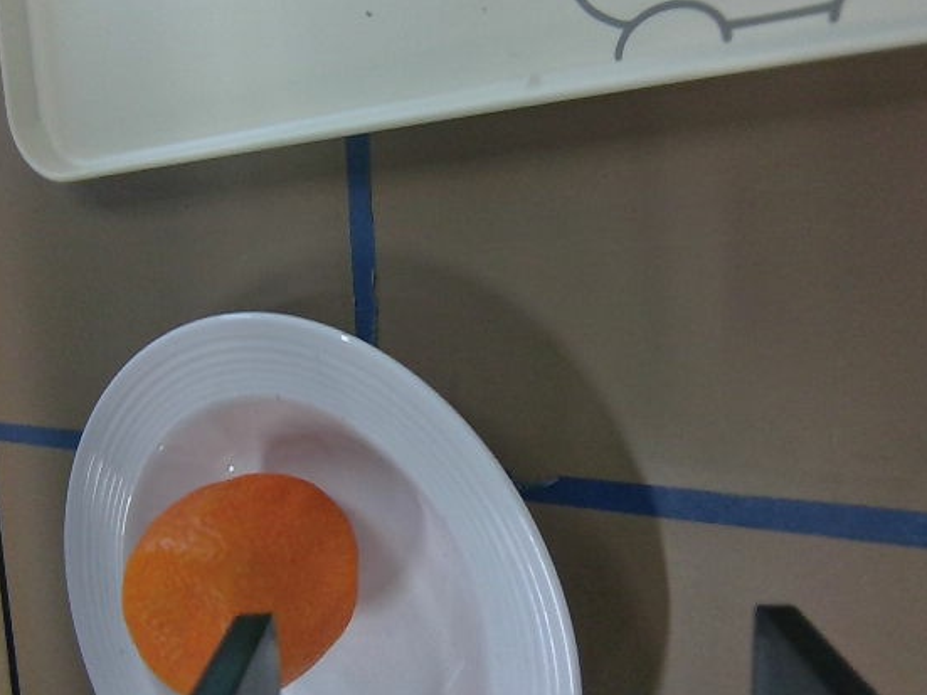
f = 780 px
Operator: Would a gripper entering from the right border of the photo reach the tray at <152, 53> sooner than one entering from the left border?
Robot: no
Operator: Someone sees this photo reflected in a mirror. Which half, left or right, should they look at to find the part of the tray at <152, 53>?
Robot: right
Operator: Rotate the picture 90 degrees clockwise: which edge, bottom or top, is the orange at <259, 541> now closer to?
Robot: top
